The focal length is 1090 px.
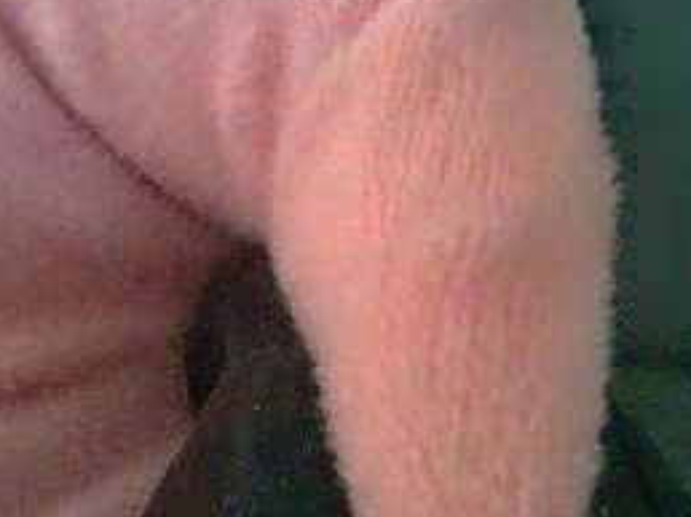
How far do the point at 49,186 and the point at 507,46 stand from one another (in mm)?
47

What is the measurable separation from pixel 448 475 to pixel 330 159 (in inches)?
0.88

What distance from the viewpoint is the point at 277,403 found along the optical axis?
0.07m

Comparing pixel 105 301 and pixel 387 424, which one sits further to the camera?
pixel 105 301

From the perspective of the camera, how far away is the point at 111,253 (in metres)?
0.10

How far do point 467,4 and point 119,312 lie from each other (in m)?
0.05

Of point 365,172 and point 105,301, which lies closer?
point 365,172

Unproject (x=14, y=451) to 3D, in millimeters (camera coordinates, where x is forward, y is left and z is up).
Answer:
(97, 30, -17)

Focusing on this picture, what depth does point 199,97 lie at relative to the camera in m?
0.09

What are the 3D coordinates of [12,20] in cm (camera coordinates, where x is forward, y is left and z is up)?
(9.4, 2.9, 2.1)

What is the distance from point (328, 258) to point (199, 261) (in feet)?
0.12

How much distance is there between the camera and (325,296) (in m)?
0.07

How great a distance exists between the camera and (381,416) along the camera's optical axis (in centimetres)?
6.4

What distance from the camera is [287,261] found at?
77mm

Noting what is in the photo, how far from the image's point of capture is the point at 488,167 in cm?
6.5

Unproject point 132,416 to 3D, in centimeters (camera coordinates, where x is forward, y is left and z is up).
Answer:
(10.3, 2.0, -1.5)

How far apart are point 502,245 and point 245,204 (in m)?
0.04

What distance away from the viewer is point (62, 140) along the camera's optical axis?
97 millimetres

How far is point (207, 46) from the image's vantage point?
0.09 m
